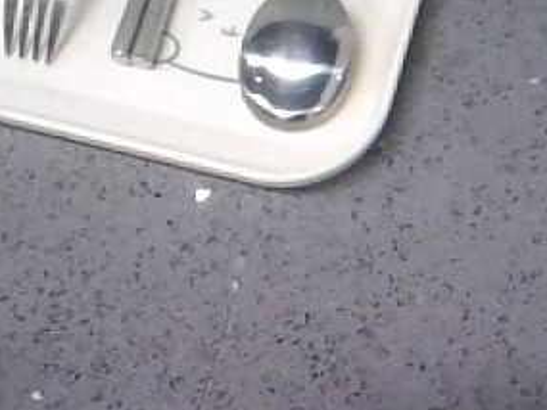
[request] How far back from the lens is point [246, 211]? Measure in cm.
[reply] 30.0
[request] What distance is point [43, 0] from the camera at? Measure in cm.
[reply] 33.0
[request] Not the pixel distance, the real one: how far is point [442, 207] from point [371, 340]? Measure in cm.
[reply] 4.8
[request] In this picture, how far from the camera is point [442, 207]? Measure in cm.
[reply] 29.3
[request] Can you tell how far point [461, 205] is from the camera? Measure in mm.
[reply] 292
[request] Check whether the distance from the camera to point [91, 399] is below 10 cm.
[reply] no
